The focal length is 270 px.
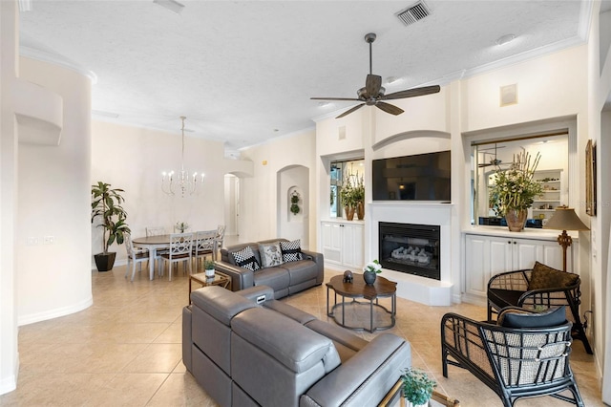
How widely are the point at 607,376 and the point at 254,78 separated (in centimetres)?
513

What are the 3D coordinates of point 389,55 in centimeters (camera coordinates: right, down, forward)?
(112, -199, 370)

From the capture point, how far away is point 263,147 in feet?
29.7

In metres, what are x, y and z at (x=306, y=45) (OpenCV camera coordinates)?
(0.02, -1.97, 3.43)

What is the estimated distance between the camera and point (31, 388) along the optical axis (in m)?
2.38

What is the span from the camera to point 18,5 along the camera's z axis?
2682 mm

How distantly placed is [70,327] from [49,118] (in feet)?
8.50

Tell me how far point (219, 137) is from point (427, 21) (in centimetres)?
659

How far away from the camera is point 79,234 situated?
411 cm

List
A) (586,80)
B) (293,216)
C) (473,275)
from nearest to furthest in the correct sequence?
(586,80) → (473,275) → (293,216)

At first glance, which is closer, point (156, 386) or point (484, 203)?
point (156, 386)

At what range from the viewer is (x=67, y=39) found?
3.33 metres

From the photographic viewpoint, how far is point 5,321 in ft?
7.74

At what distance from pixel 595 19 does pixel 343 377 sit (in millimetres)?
3952

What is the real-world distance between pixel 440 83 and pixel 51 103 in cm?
514

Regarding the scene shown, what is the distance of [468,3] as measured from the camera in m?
2.71

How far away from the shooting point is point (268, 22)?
299cm

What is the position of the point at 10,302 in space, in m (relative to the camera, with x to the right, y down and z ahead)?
(-2.59, 0.87, 2.41)

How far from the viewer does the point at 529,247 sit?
3.72 m

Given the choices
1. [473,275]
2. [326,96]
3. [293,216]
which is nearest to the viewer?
[473,275]

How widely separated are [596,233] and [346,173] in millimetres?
4551

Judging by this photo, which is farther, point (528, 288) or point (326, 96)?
point (326, 96)

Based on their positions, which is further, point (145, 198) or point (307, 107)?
point (145, 198)
